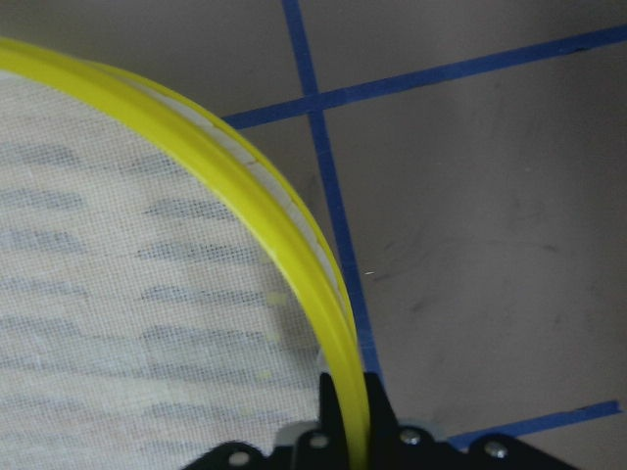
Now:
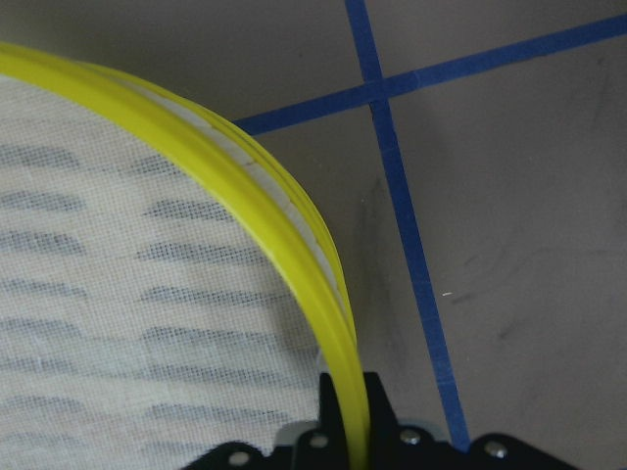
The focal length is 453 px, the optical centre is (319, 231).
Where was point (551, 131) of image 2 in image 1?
[456, 141]
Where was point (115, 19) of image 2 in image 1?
[95, 35]
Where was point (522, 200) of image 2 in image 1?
[432, 197]
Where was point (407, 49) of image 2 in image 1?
[339, 70]
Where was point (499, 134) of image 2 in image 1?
[414, 142]
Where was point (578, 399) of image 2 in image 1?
[476, 363]
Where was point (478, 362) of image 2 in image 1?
[394, 331]
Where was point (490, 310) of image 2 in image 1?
[404, 288]
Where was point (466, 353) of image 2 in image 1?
[385, 323]
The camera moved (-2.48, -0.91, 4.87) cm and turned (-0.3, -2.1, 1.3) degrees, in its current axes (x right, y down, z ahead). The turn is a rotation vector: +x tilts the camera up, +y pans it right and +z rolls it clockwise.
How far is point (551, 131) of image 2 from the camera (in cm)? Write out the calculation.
In image 1: (456, 141)
Lens distortion: small
Without the rotation = (456, 141) rotated by (0.3, 2.1, -1.3) degrees = (472, 134)
Shift in x = 472 - 551 = -79 px
Pixels from centre = 472 - 319 = 153 px
Depth = (focal length · move right - pixels from centre · move ahead) / shift = (453 · (-2.48) - 153 · 4.87) / (-79) = (-1123.44 - 745.11) / (-79) = -1868.55 / (-79) = 23.7 cm
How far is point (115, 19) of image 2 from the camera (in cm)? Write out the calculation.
In image 1: (95, 35)
Lens distortion: small
Without the rotation = (95, 35) rotated by (0.3, 2.1, -1.3) degrees = (111, 40)
Shift in y = 40 - 19 = 21 px
Pixels from centre = 40 - 231 = -191 px
Depth = (focal length · move down - pixels from centre · move ahead) / shift = (453 · (-0.91) - (-191) · 4.87) / 21 = (-412.23 - (-930.17)) / 21 = 517.94 / 21 = 24.7 cm
